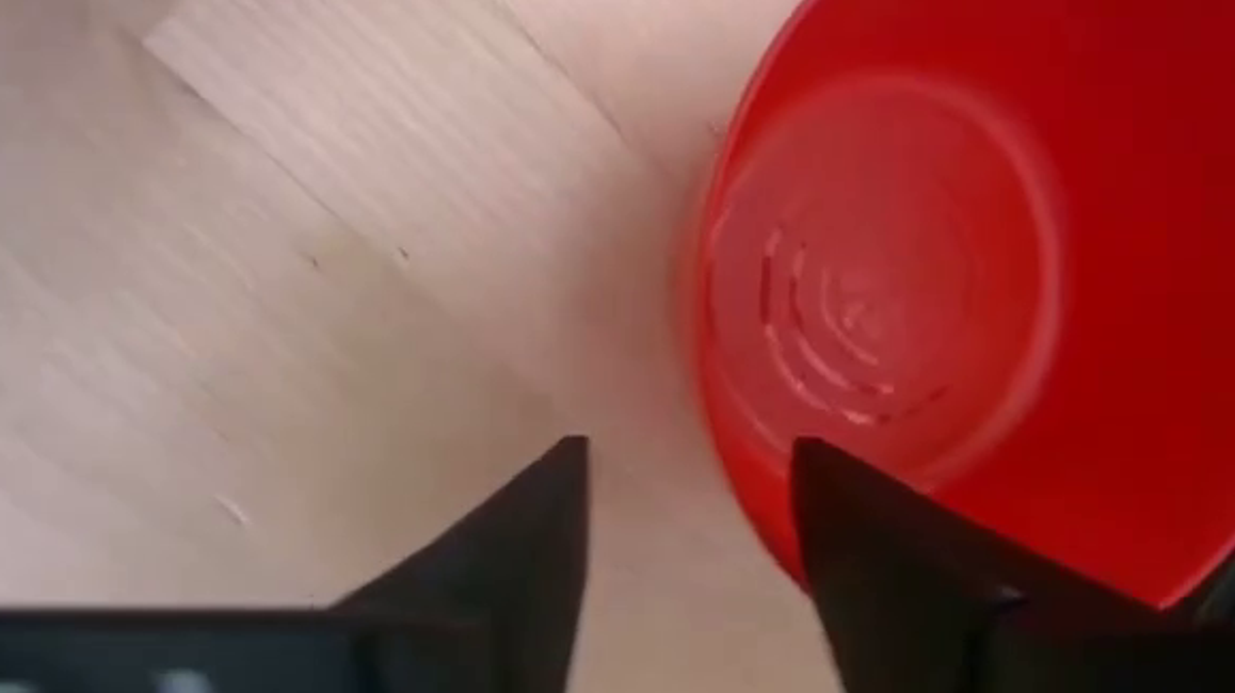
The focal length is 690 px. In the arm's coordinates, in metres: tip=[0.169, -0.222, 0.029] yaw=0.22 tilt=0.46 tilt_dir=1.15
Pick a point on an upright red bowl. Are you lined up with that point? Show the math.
Upright red bowl: at (941, 282)
Spot straight below the gripper: (602, 450)
Error right in the image: about 0.070 m
Error up in the image: about 0.038 m
Image right, in the arm's axes = (cos(yaw), sin(yaw)) = (cos(0.22), sin(0.22)) = (0.976, 0.218)
Image up, in the arm's axes = (-sin(yaw), cos(yaw)) = (-0.218, 0.976)
Move = error right * image right + error up * image up = 0.070 * (0.976, 0.218) + 0.038 * (-0.218, 0.976) = (0.060, 0.052) m
New position = tip + move = (0.169, -0.222) + (0.060, 0.052) = (0.229, -0.170) m
Distance to move = sqrt(0.060^2 + 0.052^2) = 0.079 m
Lined up (within 0.02 m)? 0.079 >= 0.02, so no
